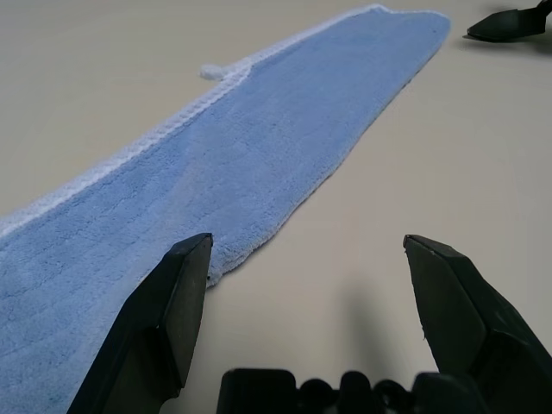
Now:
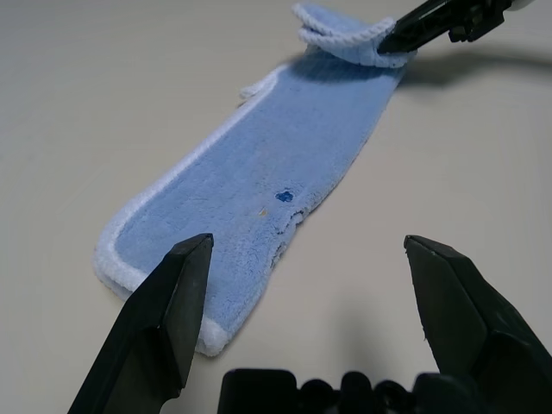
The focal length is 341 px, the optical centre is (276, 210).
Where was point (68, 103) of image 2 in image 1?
[114, 43]
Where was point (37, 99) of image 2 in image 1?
[84, 35]
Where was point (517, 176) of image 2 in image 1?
out of view
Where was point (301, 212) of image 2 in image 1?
moved
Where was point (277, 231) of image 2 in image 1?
moved
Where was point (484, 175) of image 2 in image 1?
[546, 175]
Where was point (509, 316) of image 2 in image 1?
on the gripper
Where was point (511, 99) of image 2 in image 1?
out of view
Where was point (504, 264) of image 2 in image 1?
out of view
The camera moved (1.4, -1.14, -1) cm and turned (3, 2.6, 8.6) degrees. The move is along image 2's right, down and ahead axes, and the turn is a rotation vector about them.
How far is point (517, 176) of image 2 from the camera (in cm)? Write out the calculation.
Same point in image 1: out of view, so can't triangulate
Depth by eye: about 23.1 cm
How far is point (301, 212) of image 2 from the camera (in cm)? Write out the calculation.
Same point in image 1: it moved, so can't triangulate
Depth by eye: about 20.4 cm
